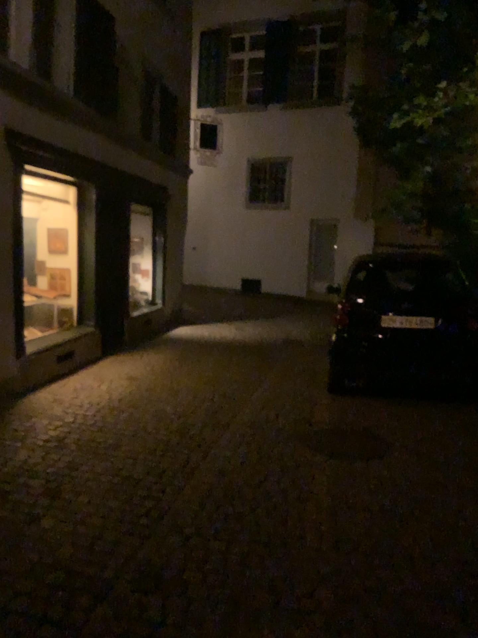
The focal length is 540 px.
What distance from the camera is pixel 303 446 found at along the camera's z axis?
14.1 ft

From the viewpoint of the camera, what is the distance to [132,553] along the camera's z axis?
2725mm

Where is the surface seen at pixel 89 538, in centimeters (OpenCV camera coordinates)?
(-78, 119, 283)

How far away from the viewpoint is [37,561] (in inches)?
103

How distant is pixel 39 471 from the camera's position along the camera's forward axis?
3.55 m

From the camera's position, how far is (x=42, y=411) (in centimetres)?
473

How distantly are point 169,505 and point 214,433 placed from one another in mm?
1304

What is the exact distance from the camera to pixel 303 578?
255 cm

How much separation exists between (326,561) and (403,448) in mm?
1757

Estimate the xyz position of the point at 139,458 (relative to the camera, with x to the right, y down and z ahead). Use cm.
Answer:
(-72, 106, 390)

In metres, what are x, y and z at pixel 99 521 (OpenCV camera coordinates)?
(-0.77, 1.17, 3.00)

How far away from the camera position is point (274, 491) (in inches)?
136

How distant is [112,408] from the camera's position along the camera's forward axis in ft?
16.2

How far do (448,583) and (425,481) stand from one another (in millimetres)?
1170

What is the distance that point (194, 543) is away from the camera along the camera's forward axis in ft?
9.29
